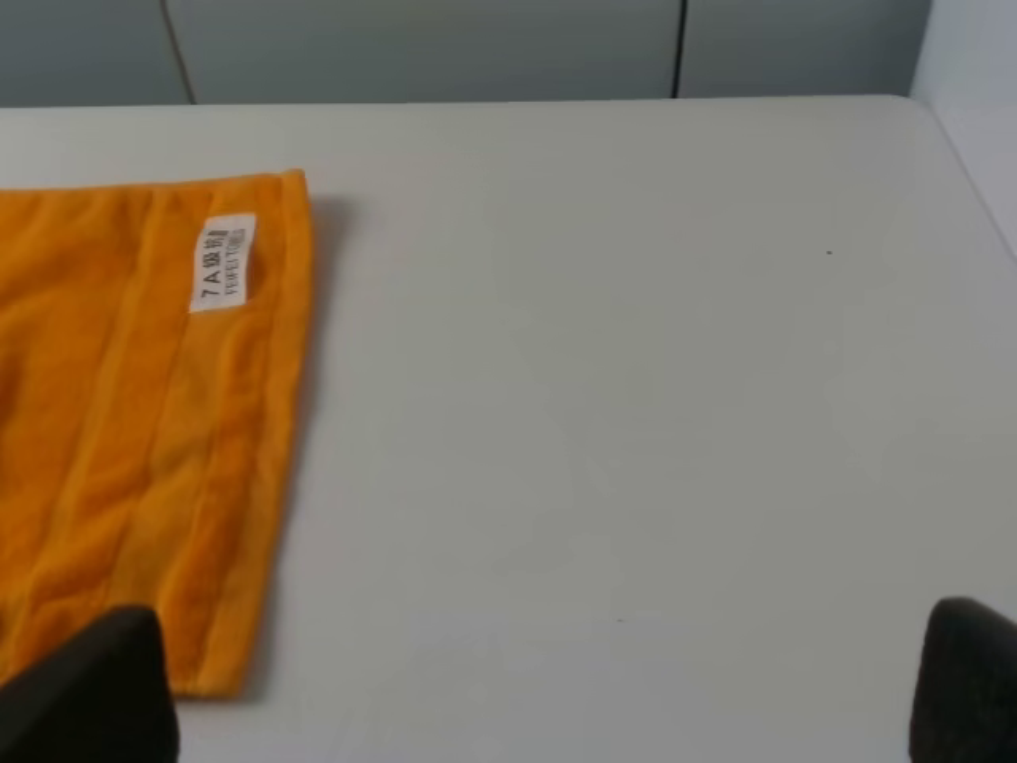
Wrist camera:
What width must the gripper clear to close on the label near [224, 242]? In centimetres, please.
~2.8 centimeters
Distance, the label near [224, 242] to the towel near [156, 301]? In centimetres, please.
~5.0 centimeters
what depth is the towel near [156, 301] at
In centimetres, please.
~49.2 centimeters
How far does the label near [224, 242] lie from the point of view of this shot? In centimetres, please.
~51.8 centimeters
